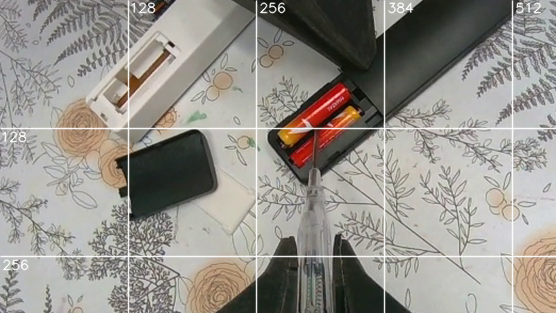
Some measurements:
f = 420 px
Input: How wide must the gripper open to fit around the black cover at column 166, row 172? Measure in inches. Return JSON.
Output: {"estimate_in": 1.5}
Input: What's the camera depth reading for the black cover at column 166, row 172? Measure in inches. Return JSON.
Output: {"estimate_in": 9.5}
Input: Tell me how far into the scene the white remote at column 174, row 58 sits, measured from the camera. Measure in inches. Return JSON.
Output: {"estimate_in": 9.8}
